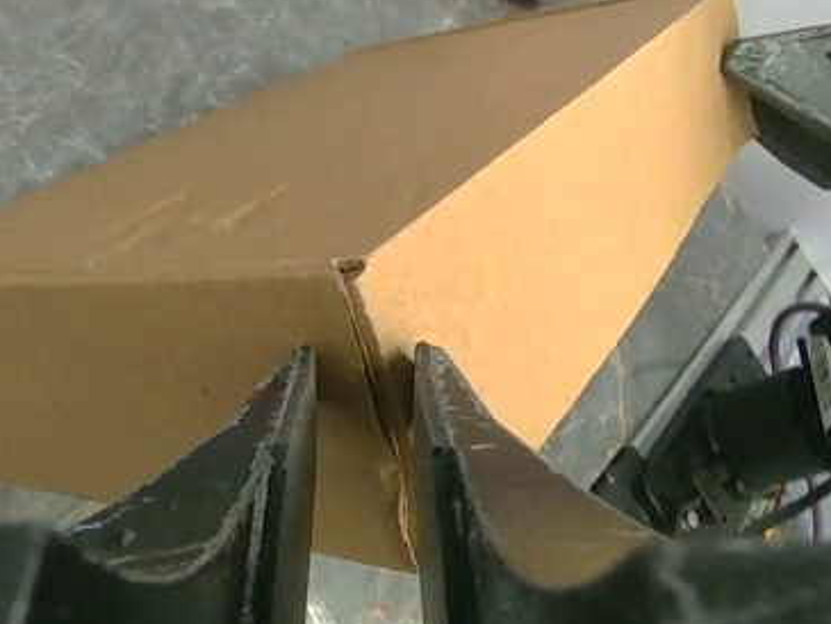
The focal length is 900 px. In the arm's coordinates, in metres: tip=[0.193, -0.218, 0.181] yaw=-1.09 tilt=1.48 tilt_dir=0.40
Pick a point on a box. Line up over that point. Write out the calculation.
Box: at (486, 192)
Spot straight below the gripper: (364, 369)
Offset right in the image ≈ 0.021 m
Offset up in the image ≈ 0.040 m
Image right, in the arm's axes = (cos(yaw), sin(yaw)) = (cos(-1.09), sin(-1.09)) = (0.462, -0.887)
Image up, in the arm's axes = (-sin(yaw), cos(yaw)) = (0.887, 0.462)
Move = offset right * image right + offset up * image up = 0.021 * (0.462, -0.887) + 0.040 * (0.887, 0.462) = (0.045, 0.000) m
Target = tip + move = (0.193, -0.218) + (0.045, 0.000) = (0.238, -0.218) m
Distance to move = sqrt(0.045^2 + 0.000^2) = 0.045 m
Already lined up (within 0.02 m)? 0.045 >= 0.02, so no
